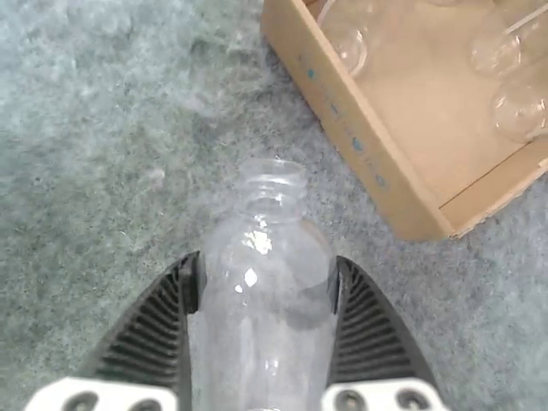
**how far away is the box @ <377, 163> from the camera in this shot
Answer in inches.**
Estimated at 7.9 inches.

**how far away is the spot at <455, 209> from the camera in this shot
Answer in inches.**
Estimated at 8.6 inches.

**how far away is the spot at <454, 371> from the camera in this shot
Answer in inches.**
Estimated at 9.4 inches.

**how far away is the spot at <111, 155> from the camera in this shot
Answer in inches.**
Estimated at 8.6 inches.

